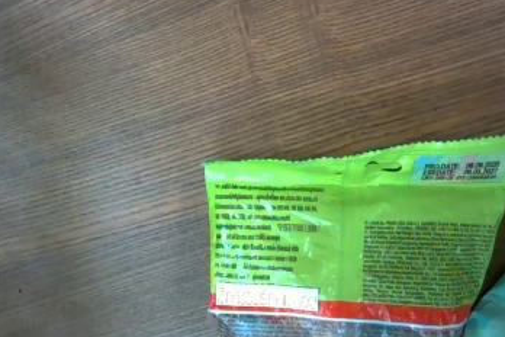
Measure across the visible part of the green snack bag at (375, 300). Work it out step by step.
Physical size ≈ 12.3 cm
Endpoints: (211, 302), (473, 300)
Size in the image = √((473 - 211)² + (302 - 300)²) = 262 px
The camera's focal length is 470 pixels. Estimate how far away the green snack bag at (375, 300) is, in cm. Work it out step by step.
Depth = focal length · physical size / size in the image = 470 · 12.3 / 262 = 22.1 cm
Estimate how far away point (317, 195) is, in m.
0.219
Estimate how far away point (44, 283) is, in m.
0.273
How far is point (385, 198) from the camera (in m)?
0.215
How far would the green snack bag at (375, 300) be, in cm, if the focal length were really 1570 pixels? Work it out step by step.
Depth = focal length · physical size / size in the image = 1570 · 12.3 / 262 = 73.7 cm
